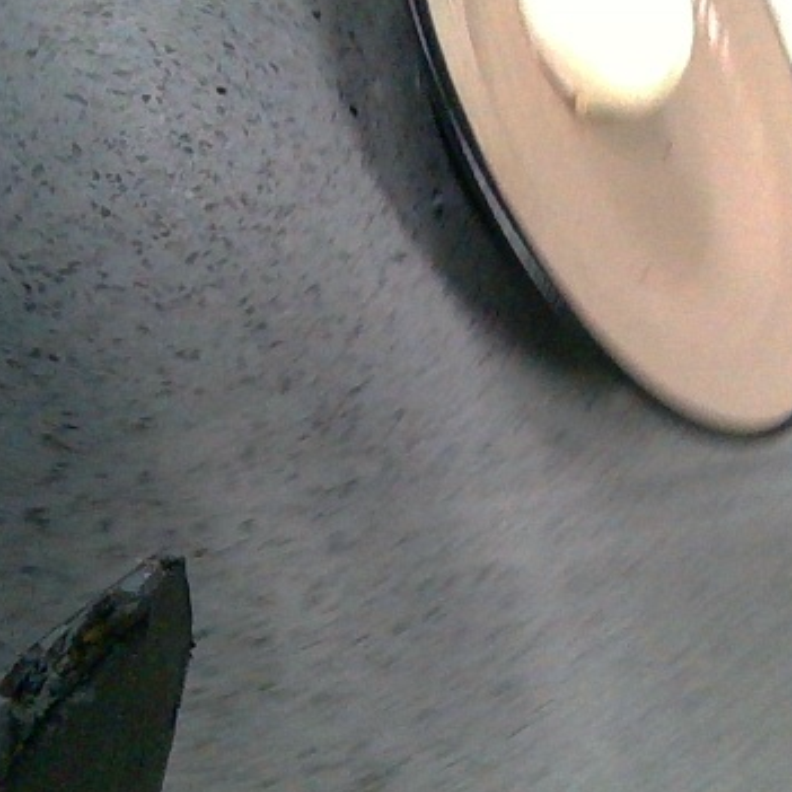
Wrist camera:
Operator: Should a person facing the camera turn left to look at the bun seen at (605, 12)?
(A) yes
(B) no
Robot: A
Operator: Would the centre of the photo get closer to the plate seen at (702, 265) if the plate seen at (702, 265) were nudged slightly leftward?
(A) yes
(B) no
Robot: A
Operator: Which side of the bun seen at (605, 12) would you tap to send it toward the middle of the picture, right or left?
(A) left
(B) right
Robot: B
